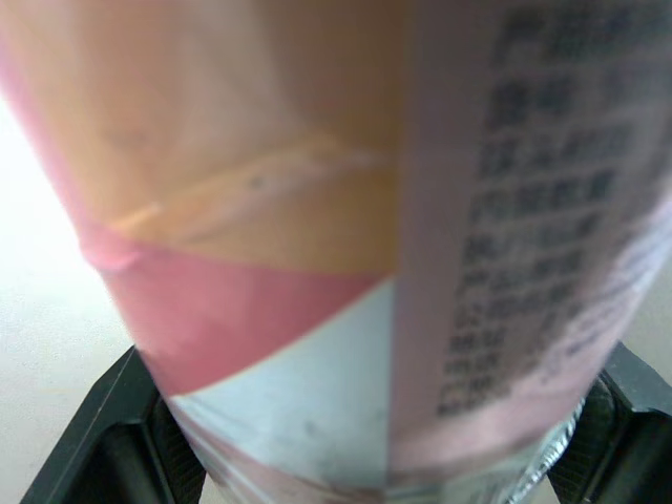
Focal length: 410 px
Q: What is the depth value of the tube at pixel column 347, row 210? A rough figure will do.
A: 4 cm
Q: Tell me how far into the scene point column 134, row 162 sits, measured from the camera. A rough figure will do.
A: 5 cm
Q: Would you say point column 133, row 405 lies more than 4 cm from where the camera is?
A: yes
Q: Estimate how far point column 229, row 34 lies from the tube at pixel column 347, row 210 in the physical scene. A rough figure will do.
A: 2 cm
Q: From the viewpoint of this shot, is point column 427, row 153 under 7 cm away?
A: yes
